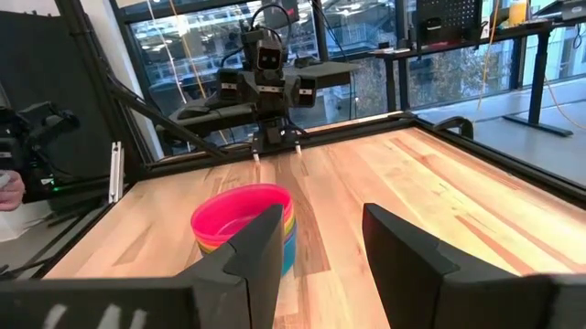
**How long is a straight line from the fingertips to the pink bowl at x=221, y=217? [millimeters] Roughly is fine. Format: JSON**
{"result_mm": 294}

